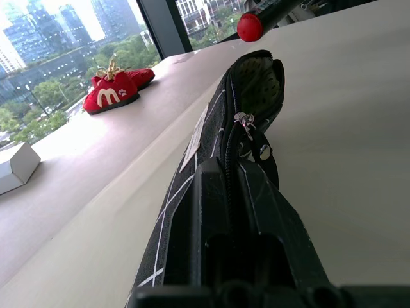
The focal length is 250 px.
Camera distance of the point at 122,84 (inches)? Number only.
Answer: 18.5
Camera distance of the point at 67,148 (inches)? Number only.
Answer: 15.9
Camera distance of the point at 126,218 (inches)? Number only.
Answer: 8.5
Camera distance of the point at 224,185 (inches)? Number only.
Answer: 2.8
Camera distance of the point at 136,70 (inches)? Number only.
Answer: 21.0
Camera distance of the point at 155,176 (inches)? Number only.
Answer: 9.9
What depth would a depth sensor at the camera report for the point at 47,259 (inches)? Number only.
Answer: 8.1
